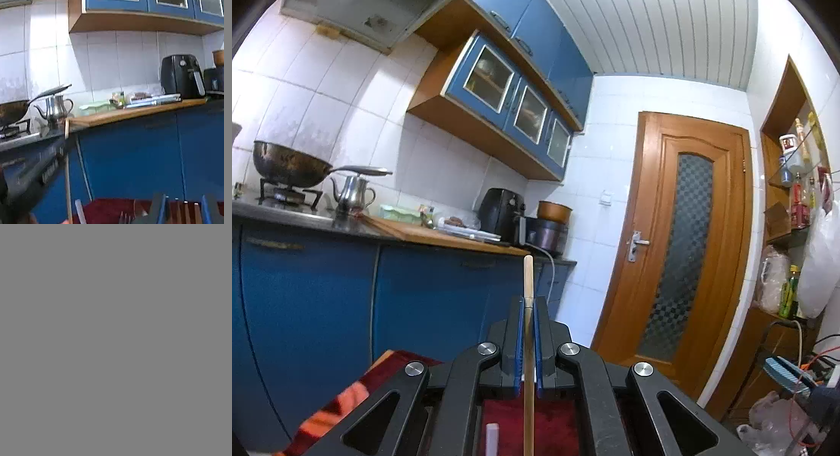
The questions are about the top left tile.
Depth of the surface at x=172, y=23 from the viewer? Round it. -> I'd estimate 1.3 meters.
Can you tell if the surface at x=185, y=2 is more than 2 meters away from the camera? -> no
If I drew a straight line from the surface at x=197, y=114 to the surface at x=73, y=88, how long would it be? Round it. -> Somewhere around 0.7 meters.
